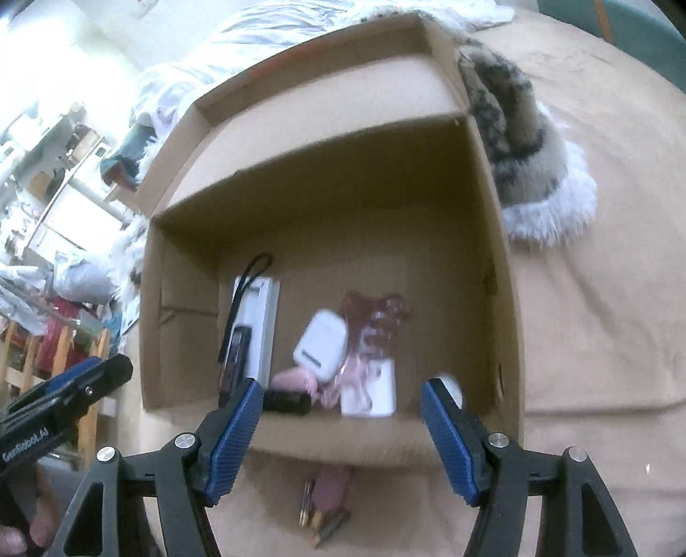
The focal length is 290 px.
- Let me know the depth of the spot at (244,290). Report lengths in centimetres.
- About 27.4 cm.
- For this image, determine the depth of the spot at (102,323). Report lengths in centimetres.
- About 131.2 cm.
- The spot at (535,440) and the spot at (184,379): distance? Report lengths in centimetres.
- About 31.3 cm.
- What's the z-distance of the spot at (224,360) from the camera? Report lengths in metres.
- About 0.256 m.
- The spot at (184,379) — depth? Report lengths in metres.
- About 0.244 m.
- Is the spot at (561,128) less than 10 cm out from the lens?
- No.
